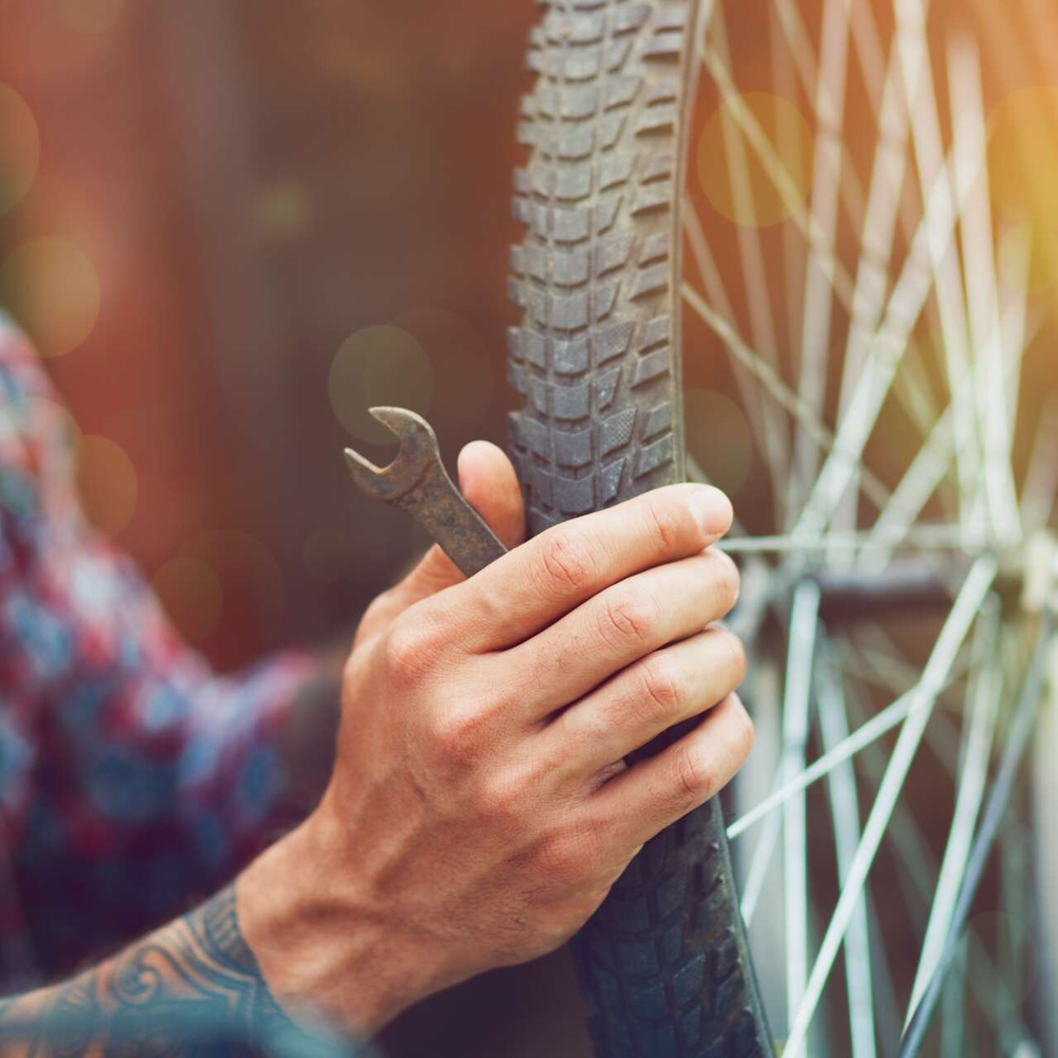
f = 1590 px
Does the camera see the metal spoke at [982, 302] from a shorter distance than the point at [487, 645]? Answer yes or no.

no

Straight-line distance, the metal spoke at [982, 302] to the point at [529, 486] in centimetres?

44.0

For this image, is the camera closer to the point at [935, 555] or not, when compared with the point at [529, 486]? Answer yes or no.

no

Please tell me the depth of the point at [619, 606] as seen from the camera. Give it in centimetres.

32.8

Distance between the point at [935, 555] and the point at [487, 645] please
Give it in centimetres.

27.1

